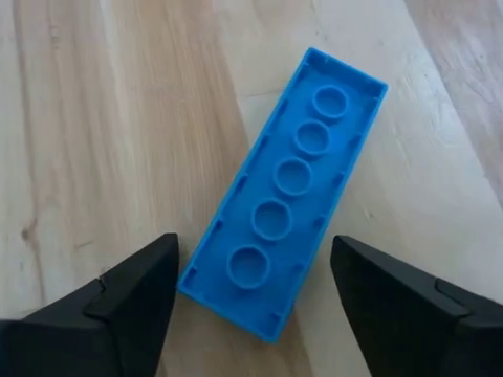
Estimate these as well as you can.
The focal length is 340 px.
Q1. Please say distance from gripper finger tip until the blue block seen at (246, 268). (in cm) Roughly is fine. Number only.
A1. 2

